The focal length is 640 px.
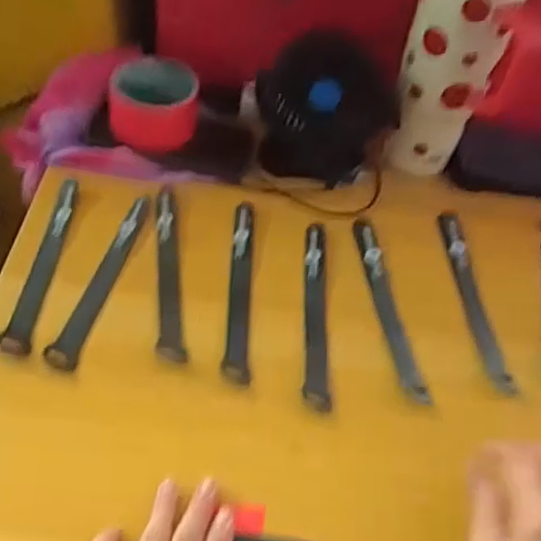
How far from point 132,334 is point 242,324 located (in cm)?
9.2

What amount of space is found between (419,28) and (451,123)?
10.2cm

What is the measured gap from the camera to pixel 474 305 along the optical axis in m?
0.57

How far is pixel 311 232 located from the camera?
23.89 inches

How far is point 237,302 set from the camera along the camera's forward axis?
54.8cm

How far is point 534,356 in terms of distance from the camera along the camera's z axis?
54.5cm

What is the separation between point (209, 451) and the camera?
18.28 inches

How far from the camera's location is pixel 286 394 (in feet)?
1.62

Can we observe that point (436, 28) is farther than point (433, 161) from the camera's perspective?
No

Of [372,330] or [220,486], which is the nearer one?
[220,486]

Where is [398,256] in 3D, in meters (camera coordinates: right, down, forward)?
(0.121, -0.013, 0.610)

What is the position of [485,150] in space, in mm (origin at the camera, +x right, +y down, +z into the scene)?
(220, -123, 665)

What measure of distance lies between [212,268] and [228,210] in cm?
7.2

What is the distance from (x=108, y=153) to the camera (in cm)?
63.4

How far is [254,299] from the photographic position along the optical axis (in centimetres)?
55.3

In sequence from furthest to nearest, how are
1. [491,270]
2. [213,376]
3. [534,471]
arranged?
[491,270] > [213,376] > [534,471]

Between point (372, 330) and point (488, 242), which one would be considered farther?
point (488, 242)

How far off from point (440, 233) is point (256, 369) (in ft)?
0.81

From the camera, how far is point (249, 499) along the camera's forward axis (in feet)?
1.46

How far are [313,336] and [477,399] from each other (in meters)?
0.14

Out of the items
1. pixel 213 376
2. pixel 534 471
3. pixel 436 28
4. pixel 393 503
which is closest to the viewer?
pixel 534 471

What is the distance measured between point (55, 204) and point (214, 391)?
0.25 metres

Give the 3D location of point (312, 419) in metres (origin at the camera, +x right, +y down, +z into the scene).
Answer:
(0.032, 0.113, 0.482)
